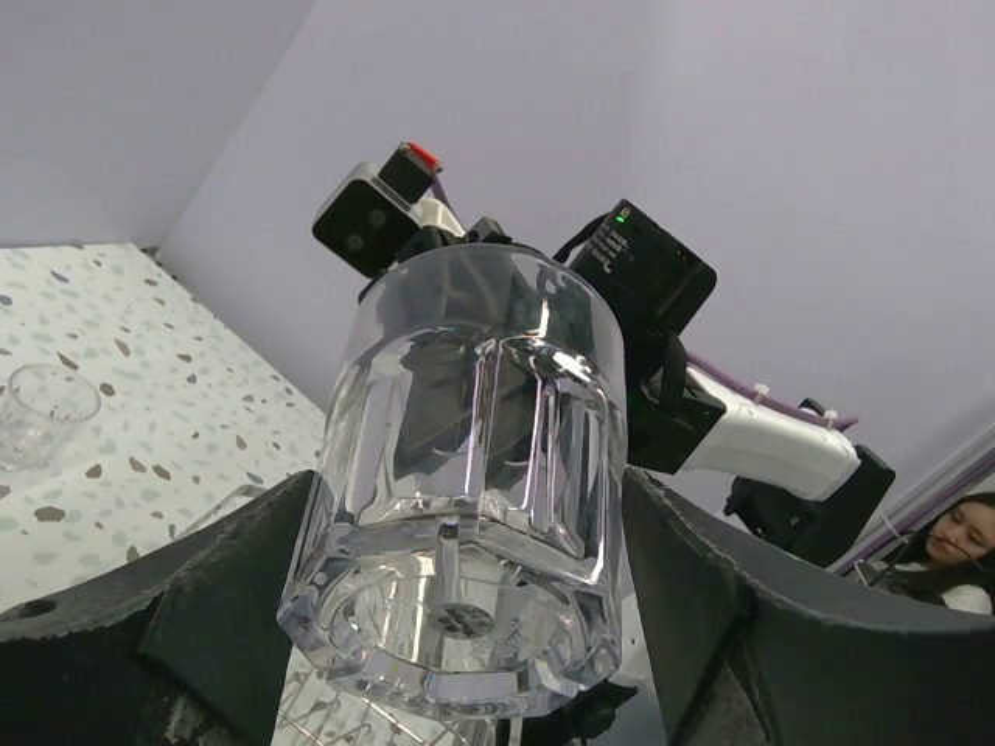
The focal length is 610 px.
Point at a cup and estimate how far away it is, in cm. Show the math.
Location: (50, 400)
Edge pixels: (50, 366), (50, 460)
Size in pixels = 460 - 366 = 94 px
Real size: about 7.8 cm
Distance from the camera = focal length * real size / size in pixels = 610 * 7.8 / 94 = 50.6 cm
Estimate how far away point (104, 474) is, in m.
0.539
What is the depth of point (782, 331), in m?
0.783
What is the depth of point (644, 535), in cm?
12.6
